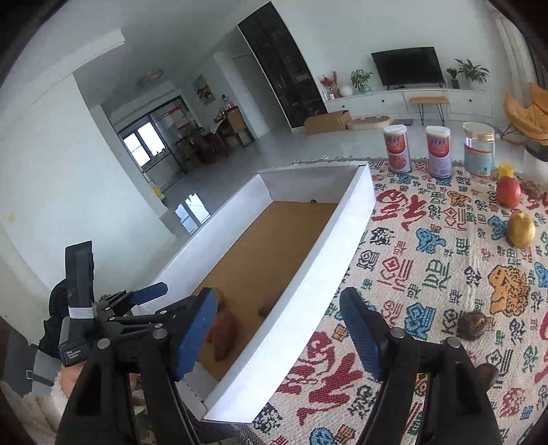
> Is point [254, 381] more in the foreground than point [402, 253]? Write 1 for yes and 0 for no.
1
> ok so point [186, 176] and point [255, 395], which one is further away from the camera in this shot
Point [186, 176].
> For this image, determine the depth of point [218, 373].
Around 27.5 centimeters.
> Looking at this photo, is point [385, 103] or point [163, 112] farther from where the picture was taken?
Point [163, 112].
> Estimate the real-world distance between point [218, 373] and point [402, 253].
Around 35.6 centimeters.
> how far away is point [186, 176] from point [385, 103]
Around 430.8 centimeters.
